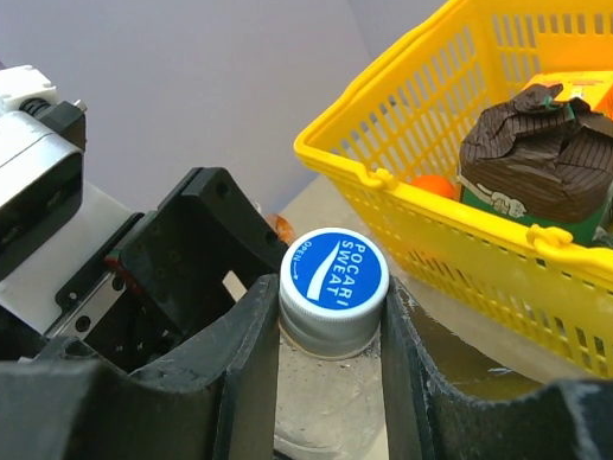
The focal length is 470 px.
Prompt: Estimate how far from the lens the surface at (33, 314) is. (Unit: cm) Return JSON.
Response: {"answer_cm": 17}

Prompt: distance camera the surface at (464, 49)
(Unit: cm) Return JSON.
Response: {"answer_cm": 57}

Prompt: Let me know the depth of the surface at (259, 306). (Unit: cm) Return JSON.
Response: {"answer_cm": 11}

Prompt: Camera-to-surface at (206, 135) range, in cm? Return JSON.
Response: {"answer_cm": 77}

Prompt: How far off is the surface at (259, 306) from the surface at (505, 37), in cm? Return JSON.
Response: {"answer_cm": 57}

Prompt: How far into the scene is the surface at (605, 53), counting from the camera, in cm? Return JSON.
Response: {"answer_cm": 47}

Prompt: Need the closer of the surface at (5, 163) and the surface at (505, 37) to the camera. Return JSON.
Response: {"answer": "surface at (5, 163)"}

